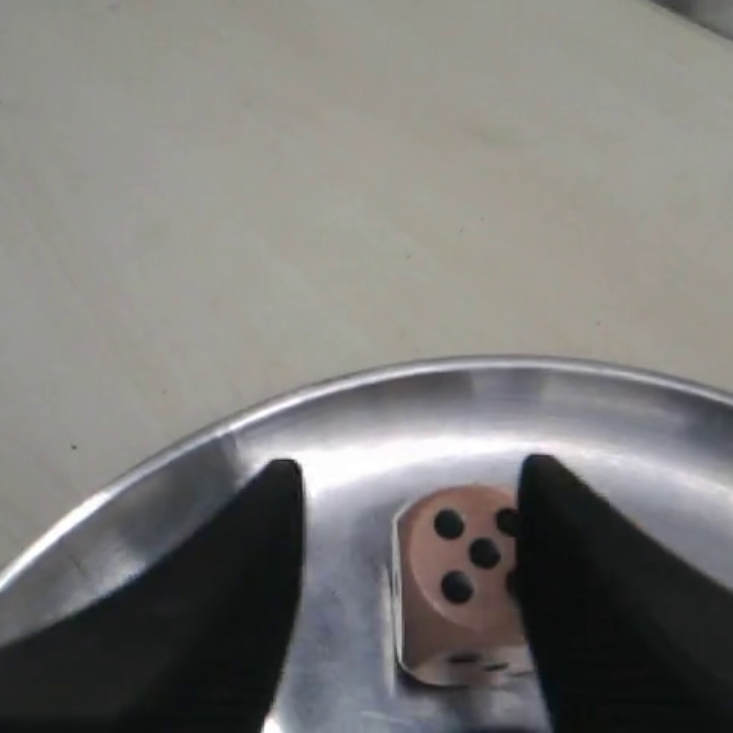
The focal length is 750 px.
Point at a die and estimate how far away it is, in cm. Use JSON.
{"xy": [458, 634], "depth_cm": 11.4}
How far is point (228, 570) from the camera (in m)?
0.079
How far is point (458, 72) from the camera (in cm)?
28.9
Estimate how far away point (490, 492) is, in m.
0.128
